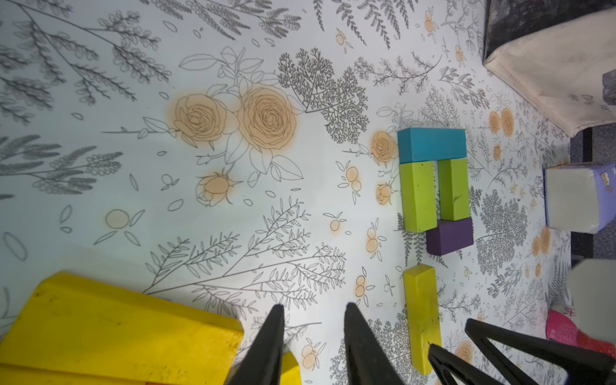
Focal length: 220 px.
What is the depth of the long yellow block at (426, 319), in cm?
21.3
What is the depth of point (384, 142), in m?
0.20
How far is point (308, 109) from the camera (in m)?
0.16
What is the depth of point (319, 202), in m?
0.16
